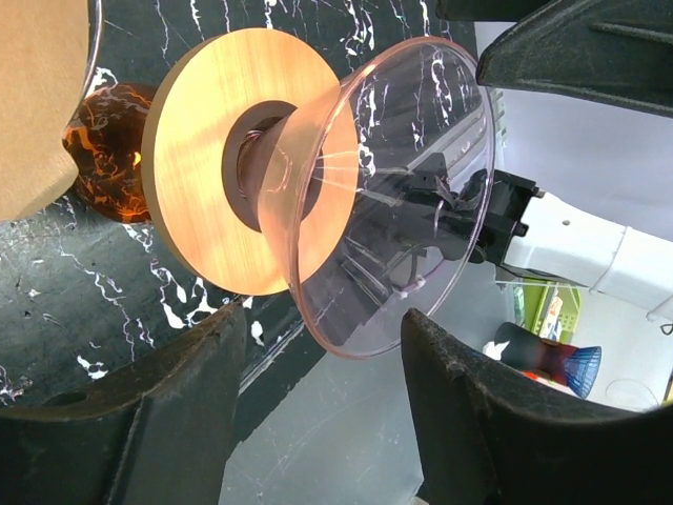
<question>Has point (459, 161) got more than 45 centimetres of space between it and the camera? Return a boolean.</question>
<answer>false</answer>
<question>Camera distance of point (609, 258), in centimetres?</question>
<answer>Looks like 40 centimetres.</answer>
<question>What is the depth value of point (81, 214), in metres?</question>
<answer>Point (81, 214) sits about 0.28 metres away.</answer>
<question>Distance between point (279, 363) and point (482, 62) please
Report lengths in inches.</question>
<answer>Roughly 14 inches.</answer>
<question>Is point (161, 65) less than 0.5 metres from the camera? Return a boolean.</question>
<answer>true</answer>
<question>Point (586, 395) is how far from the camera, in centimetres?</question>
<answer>The depth is 79 centimetres.</answer>
